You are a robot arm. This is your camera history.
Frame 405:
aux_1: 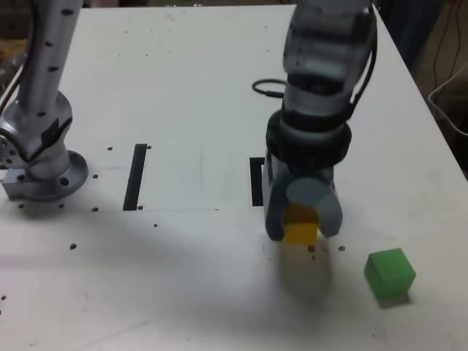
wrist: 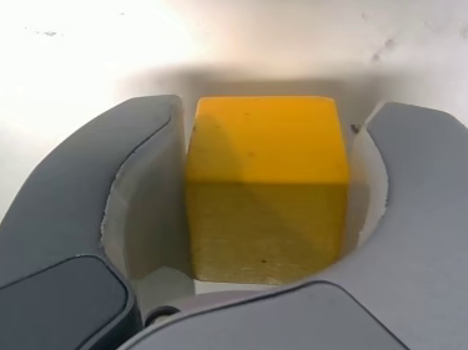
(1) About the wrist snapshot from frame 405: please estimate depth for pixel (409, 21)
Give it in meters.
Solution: 0.159 m
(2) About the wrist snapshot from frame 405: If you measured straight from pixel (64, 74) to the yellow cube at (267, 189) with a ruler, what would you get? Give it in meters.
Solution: 0.093 m
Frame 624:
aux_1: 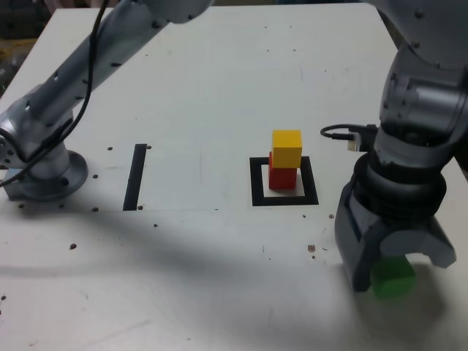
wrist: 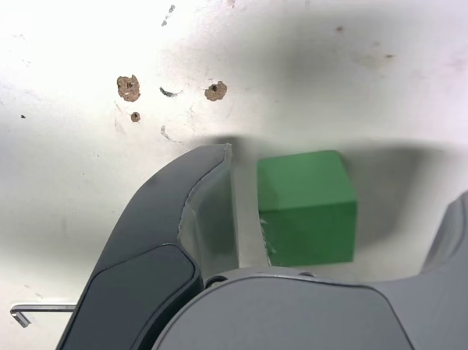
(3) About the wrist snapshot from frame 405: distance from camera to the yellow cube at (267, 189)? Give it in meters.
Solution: 0.122 m
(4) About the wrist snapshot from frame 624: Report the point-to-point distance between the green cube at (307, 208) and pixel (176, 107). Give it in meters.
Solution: 0.075 m
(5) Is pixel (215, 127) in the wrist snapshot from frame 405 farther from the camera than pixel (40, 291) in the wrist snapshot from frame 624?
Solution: No
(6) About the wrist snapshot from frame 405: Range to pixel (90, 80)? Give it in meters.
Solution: 0.171 m
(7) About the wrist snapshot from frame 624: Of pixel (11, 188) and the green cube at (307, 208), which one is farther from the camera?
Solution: Pixel (11, 188)
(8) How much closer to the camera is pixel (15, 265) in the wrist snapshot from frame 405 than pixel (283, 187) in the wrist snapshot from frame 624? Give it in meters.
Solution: 0.059 m
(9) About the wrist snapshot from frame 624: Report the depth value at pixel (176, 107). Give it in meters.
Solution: 0.142 m
